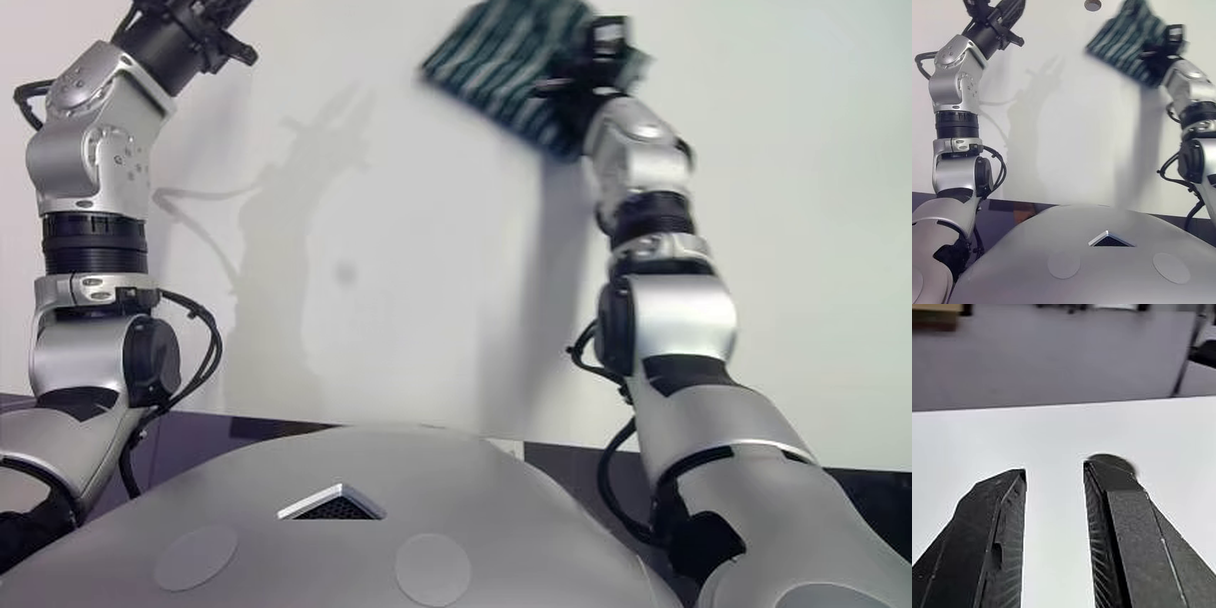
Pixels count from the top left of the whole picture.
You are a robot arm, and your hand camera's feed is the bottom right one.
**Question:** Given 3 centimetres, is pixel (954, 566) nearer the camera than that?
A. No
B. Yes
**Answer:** A. No

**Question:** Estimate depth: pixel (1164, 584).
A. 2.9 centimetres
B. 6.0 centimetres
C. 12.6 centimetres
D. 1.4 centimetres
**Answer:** B. 6.0 centimetres

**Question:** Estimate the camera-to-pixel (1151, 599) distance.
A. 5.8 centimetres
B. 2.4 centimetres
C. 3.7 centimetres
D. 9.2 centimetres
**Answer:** A. 5.8 centimetres

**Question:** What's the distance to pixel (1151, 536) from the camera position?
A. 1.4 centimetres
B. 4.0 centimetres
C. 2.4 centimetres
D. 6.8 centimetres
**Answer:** D. 6.8 centimetres

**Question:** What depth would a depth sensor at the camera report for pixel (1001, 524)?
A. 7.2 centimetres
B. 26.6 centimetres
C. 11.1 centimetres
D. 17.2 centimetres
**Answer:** A. 7.2 centimetres

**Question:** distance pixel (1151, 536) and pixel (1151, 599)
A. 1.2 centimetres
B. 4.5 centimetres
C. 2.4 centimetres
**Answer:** A. 1.2 centimetres

